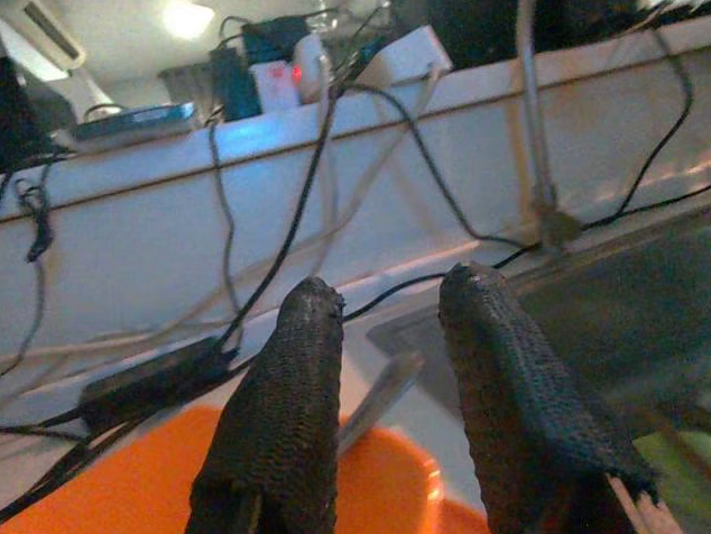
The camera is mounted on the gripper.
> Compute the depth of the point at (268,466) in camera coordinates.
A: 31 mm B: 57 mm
B: 57 mm
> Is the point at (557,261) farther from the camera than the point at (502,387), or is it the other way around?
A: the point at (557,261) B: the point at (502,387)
A: the point at (557,261)
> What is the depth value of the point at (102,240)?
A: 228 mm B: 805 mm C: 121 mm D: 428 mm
D: 428 mm
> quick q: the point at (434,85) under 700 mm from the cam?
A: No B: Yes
B: Yes
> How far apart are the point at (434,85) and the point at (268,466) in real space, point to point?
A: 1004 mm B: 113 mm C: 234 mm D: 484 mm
D: 484 mm
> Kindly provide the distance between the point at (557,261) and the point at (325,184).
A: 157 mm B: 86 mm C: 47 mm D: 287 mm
D: 287 mm
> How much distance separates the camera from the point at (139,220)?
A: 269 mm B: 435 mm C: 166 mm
B: 435 mm
